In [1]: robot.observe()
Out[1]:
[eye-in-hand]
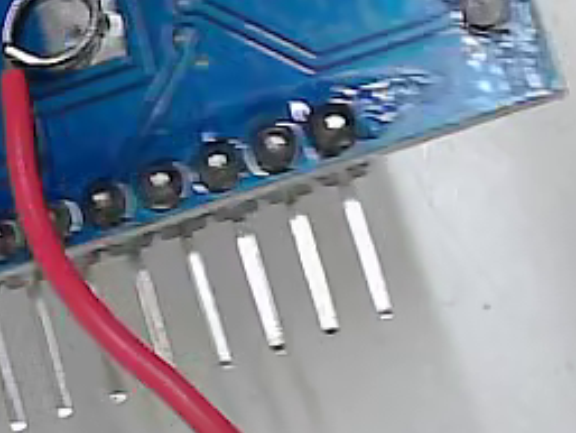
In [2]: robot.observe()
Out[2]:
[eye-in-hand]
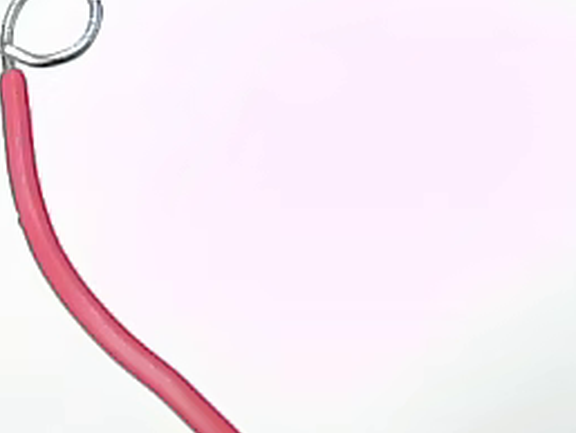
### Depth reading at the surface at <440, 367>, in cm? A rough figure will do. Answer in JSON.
{"estimate_cm": 30}

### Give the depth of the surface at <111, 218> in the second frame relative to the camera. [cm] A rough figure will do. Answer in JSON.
{"estimate_cm": 33}

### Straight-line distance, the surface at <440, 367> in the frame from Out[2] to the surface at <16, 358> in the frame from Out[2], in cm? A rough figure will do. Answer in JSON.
{"estimate_cm": 9}

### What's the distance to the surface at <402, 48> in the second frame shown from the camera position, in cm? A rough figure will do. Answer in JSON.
{"estimate_cm": 33}

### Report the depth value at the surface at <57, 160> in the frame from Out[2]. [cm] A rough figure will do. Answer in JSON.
{"estimate_cm": 34}

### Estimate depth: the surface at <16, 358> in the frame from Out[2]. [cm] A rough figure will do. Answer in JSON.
{"estimate_cm": 32}

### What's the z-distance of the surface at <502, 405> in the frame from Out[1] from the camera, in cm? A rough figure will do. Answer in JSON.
{"estimate_cm": 21}

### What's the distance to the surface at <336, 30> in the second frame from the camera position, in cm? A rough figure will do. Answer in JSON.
{"estimate_cm": 34}

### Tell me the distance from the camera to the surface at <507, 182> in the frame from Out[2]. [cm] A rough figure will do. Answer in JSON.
{"estimate_cm": 31}

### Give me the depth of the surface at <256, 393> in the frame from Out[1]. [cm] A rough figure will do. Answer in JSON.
{"estimate_cm": 21}

